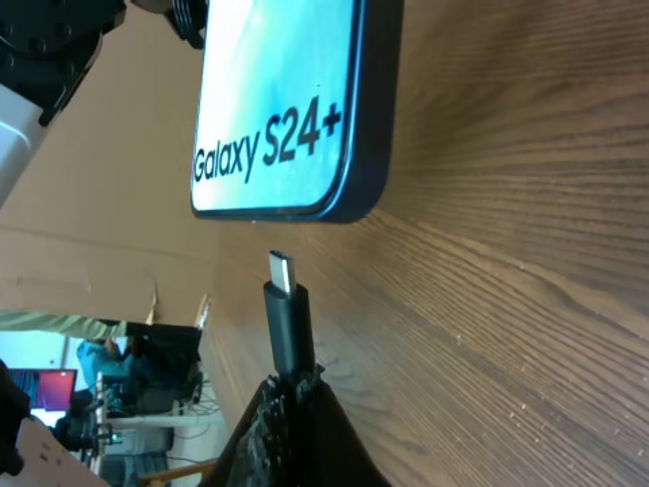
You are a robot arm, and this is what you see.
depth order the spot at pixel (165, 217) vs the phone near (283, 102) - farther: spot at pixel (165, 217)
how much farther the spot at pixel (400, 341) is than the spot at pixel (335, 455) (mm): 323
estimated depth of the spot at pixel (425, 328) (mm): 361
